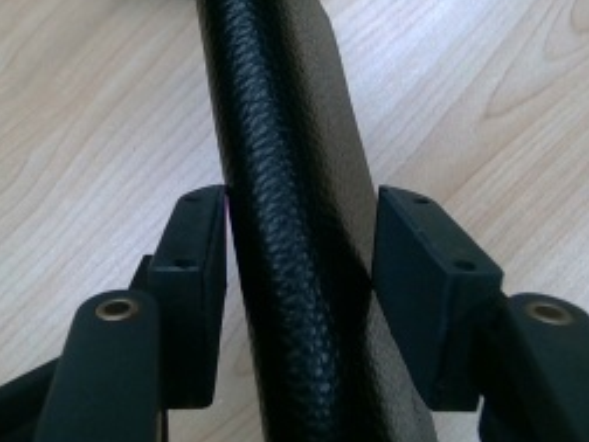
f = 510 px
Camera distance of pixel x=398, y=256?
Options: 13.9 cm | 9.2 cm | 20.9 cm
9.2 cm
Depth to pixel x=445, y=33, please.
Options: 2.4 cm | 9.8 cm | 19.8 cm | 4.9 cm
19.8 cm
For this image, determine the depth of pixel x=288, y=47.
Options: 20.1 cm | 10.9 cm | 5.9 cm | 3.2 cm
10.9 cm
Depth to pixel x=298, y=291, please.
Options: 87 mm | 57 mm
87 mm
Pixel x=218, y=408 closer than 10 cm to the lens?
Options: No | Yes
No
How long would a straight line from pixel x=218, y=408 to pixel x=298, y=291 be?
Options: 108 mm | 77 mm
108 mm
